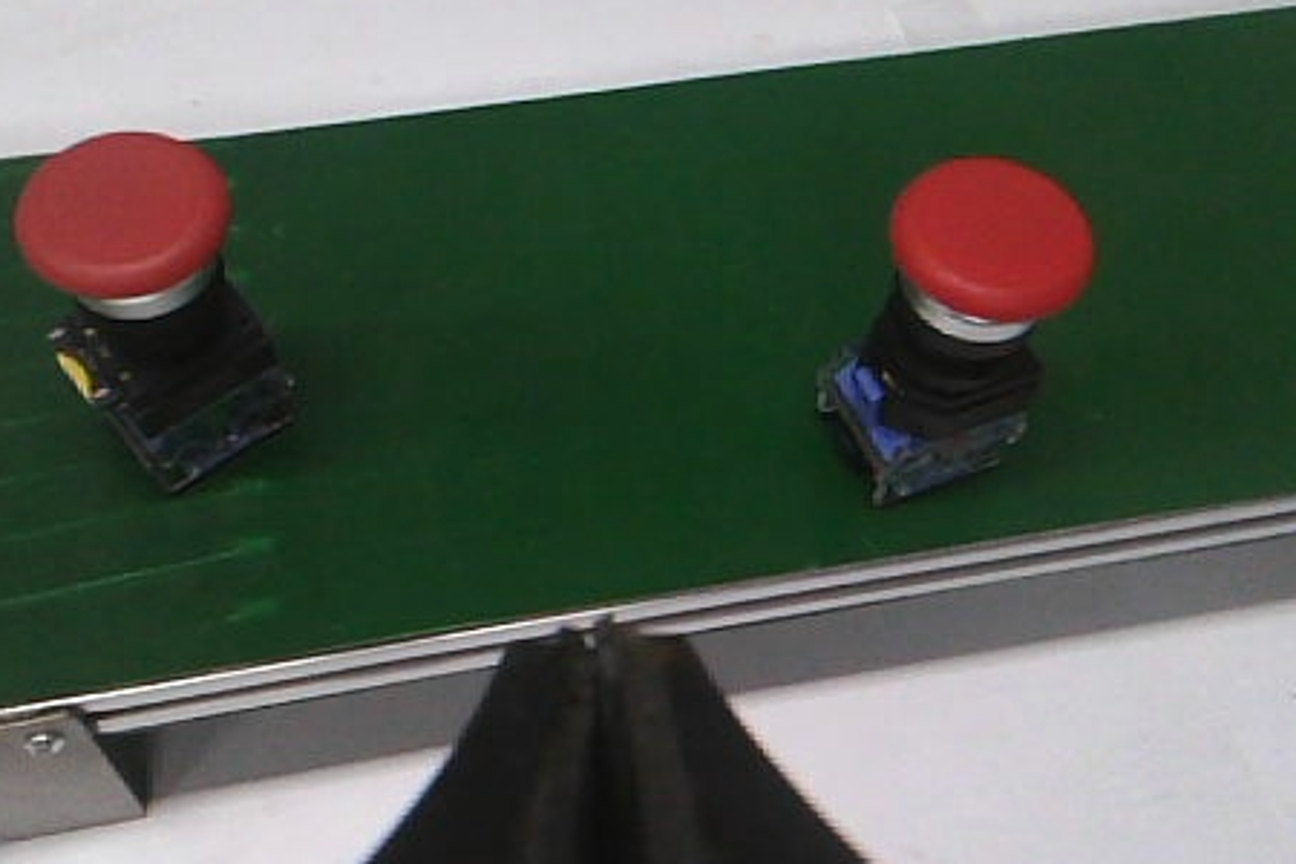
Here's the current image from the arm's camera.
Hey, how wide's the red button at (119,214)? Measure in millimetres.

Looks like 38 millimetres.

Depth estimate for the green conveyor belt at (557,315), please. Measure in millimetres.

Depth: 342 millimetres.

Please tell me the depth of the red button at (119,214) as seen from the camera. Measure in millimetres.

258 millimetres, roughly.

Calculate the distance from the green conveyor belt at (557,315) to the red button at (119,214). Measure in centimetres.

~11.5 centimetres

